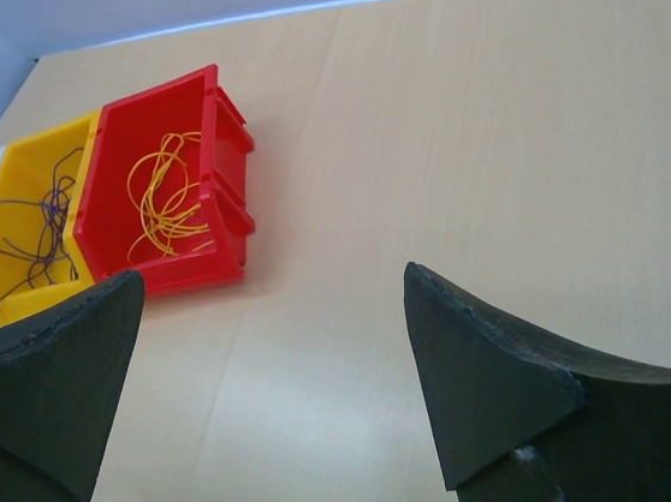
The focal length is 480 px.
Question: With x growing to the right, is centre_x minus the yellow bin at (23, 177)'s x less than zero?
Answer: No.

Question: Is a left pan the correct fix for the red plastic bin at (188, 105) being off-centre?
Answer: Yes.

